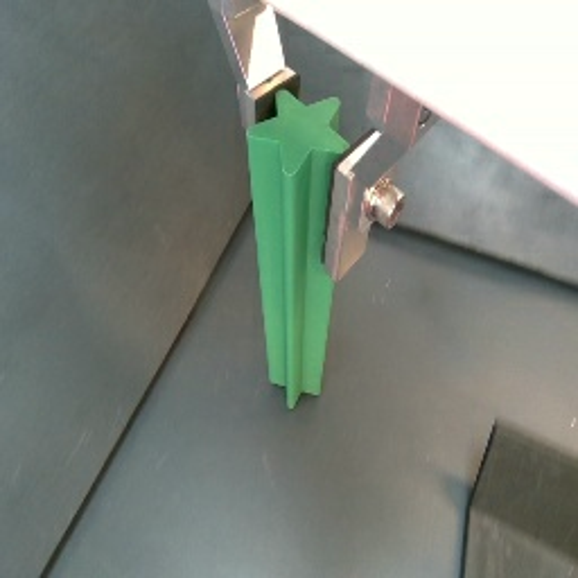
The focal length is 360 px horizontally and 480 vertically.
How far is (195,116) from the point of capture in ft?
0.953

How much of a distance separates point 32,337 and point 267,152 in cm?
16.6

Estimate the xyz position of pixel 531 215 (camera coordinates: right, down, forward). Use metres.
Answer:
(0.186, -0.043, 0.261)

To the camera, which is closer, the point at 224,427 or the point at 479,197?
the point at 224,427

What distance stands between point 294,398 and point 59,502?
5.63 inches

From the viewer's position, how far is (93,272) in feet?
0.743

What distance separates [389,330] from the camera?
25.9 centimetres

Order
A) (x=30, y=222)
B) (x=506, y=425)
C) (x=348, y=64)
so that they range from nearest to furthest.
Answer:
(x=506, y=425) < (x=30, y=222) < (x=348, y=64)

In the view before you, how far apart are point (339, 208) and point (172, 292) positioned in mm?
178

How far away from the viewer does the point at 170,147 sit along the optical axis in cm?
27.2

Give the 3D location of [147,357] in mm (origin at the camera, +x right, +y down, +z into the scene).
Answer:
(-92, 34, 243)

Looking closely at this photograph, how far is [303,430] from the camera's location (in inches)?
9.00

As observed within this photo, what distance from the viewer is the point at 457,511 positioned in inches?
7.91

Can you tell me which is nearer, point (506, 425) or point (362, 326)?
point (506, 425)

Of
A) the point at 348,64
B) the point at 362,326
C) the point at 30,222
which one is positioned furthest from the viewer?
the point at 348,64

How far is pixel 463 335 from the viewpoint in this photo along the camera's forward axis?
25.3 centimetres

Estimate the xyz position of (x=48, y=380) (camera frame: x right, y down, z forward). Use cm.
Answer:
(-13.6, 3.9, 20.4)

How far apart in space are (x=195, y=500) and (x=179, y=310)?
0.100 meters

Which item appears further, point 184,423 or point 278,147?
point 184,423

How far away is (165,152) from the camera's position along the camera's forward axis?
27.0 cm

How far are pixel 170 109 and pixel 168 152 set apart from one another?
0.090 ft

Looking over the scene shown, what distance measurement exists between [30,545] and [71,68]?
218mm

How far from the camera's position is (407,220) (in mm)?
291
